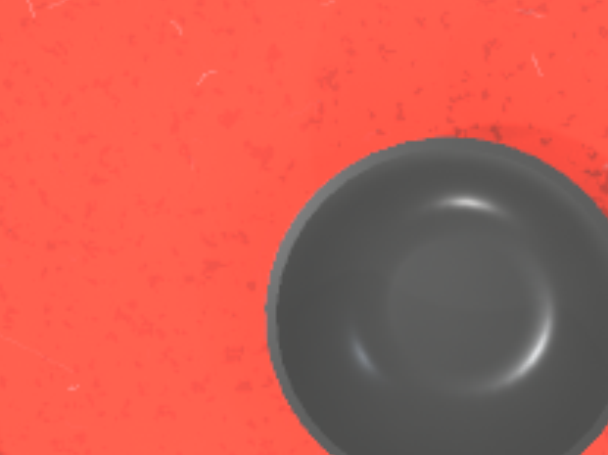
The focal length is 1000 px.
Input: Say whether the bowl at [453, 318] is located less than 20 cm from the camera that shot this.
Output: No
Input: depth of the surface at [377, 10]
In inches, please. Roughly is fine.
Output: Roughly 11 in from the viewpoint.
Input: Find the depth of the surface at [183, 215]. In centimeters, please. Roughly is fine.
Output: 29 cm from the camera.
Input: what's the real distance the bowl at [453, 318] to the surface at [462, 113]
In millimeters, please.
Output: Best guess: 56 mm.
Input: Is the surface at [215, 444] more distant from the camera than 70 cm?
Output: No
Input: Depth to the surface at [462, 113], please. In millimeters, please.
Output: It's roughly 268 mm from the lens.
